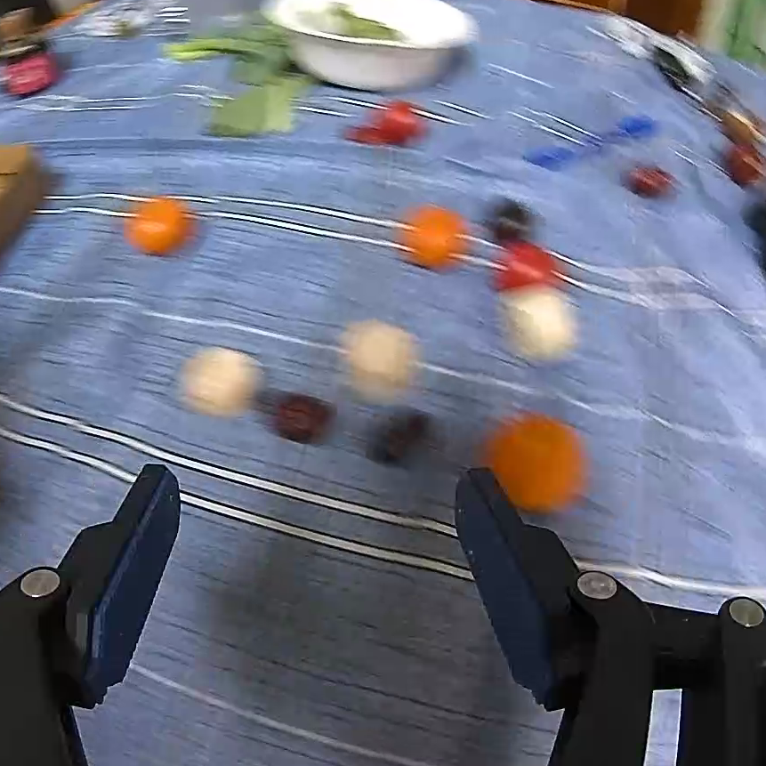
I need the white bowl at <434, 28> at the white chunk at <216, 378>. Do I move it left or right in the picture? left
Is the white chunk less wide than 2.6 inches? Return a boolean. true
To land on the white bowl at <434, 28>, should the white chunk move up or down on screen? up
